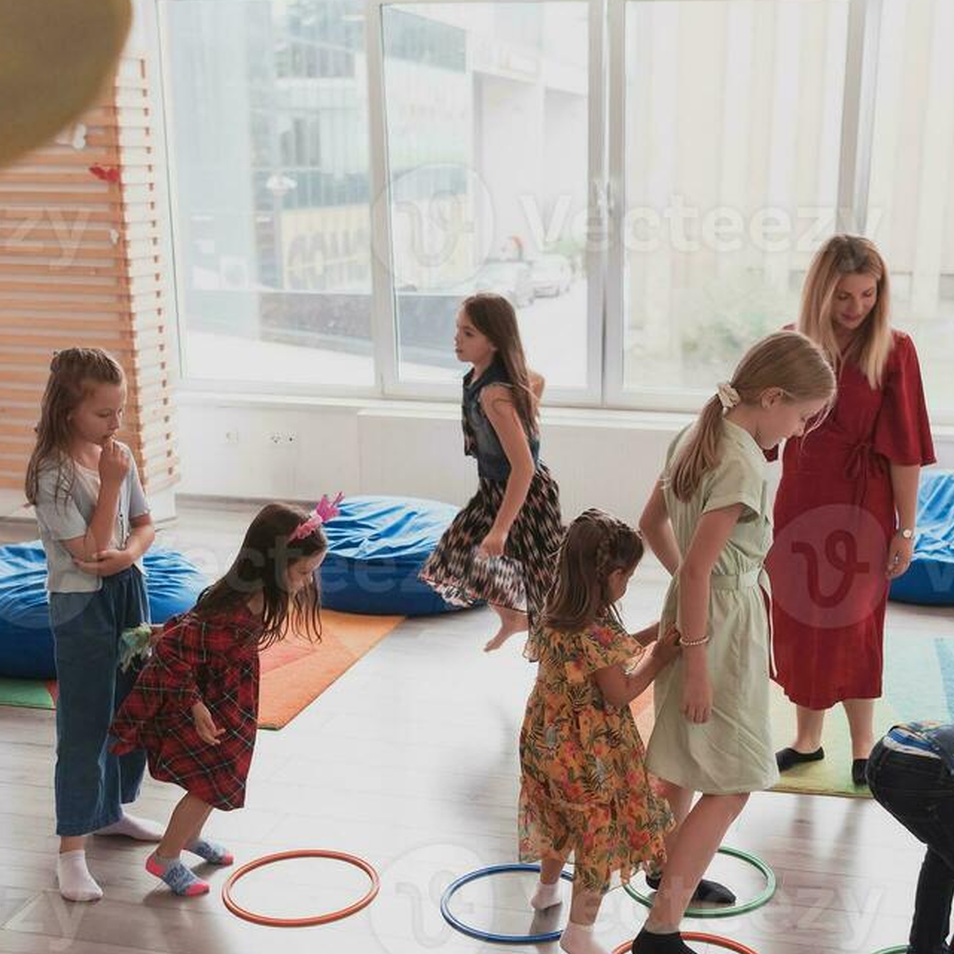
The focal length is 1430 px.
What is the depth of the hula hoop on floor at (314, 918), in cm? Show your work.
Opposite edges: (219, 888), (379, 888)
Real size ≈ 38.8 cm
Size in the image = 379 - 219 = 160 px
Distance = focal length · real size / size in the image = 1430 · 38.8 / 160 = 346.8 cm
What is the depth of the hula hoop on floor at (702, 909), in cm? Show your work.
Opposite edges: (641, 905), (767, 862)
Real size ≈ 31.4 cm
Size in the image = √((767 - 641)² + (905 - 862)²) = 133 px
Distance = focal length · real size / size in the image = 1430 · 31.4 / 133 = 337.6 cm
